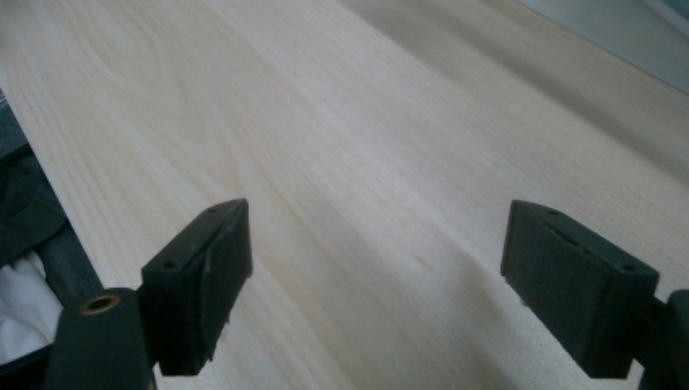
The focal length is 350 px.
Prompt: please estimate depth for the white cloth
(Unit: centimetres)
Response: Estimated at 21.7 cm.

